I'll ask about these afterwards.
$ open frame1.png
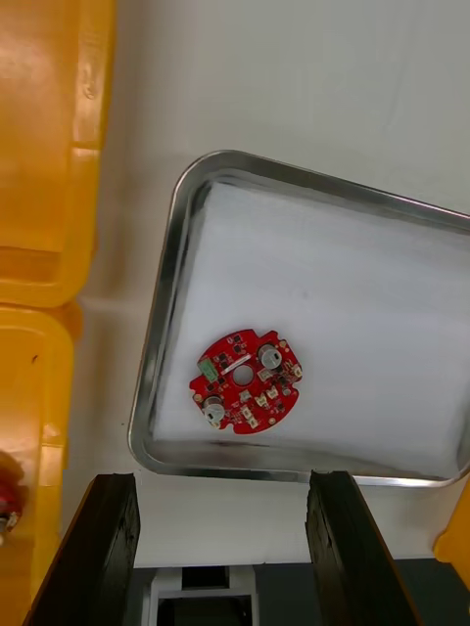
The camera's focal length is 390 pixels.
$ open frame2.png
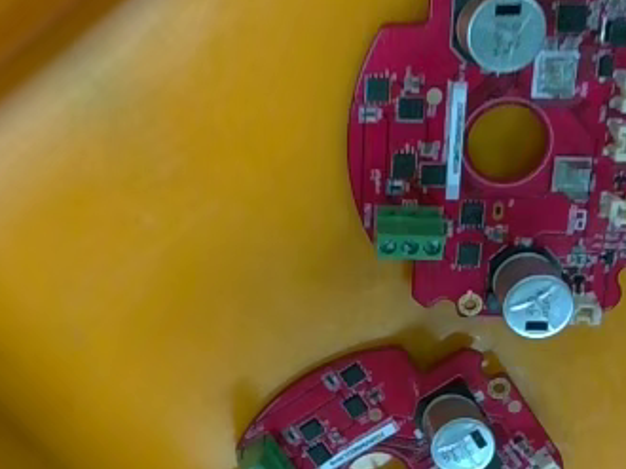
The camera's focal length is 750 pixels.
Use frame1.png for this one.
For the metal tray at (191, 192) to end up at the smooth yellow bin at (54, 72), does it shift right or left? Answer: left
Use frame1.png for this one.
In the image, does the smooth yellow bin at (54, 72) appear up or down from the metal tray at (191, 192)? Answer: up
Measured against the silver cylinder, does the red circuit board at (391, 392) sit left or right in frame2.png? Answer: left
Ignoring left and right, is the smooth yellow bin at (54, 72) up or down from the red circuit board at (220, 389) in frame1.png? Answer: up
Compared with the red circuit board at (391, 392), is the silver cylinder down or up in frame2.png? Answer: up
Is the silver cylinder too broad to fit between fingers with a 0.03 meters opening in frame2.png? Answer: no
